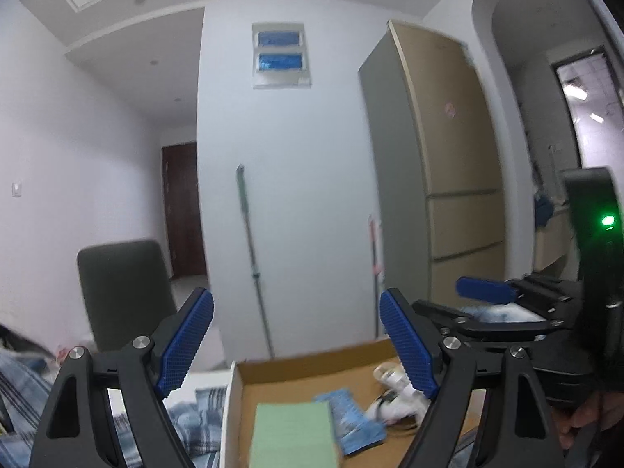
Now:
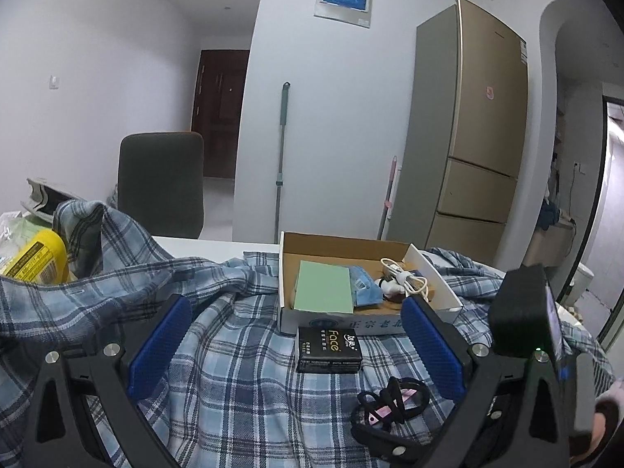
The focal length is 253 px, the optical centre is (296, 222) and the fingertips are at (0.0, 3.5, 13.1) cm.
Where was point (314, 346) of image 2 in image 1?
out of view
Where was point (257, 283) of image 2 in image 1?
[205, 440]
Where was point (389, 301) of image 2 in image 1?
[396, 426]
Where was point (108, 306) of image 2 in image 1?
out of view
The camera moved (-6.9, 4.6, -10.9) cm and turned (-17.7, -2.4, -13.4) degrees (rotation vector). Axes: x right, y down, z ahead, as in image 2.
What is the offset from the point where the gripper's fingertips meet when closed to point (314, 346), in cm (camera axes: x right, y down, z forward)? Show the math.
Match in image 1: out of view, so can't triangulate
Depth: about 22.7 cm
Right of the camera: about 1.8 cm
Down from the camera: about 12.2 cm
From the fingertips = (right, down, depth) - fingertips = (1.8, 12.2, 22.7) - (0.0, 3.5, 13.1) = (1.8, 8.7, 9.6) cm
Between the fingers? no
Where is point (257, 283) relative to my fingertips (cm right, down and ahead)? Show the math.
Match in image 1: (205, 440)
Lens distortion: too large to triangulate
Depth: about 33.5 cm
Right of the camera: about -5.4 cm
Down from the camera: about 8.4 cm
From the fingertips = (right, down, depth) - fingertips = (-5.4, 8.4, 33.5) - (0.0, 3.5, 13.1) = (-5.4, 4.9, 20.4) cm
Between the fingers? no
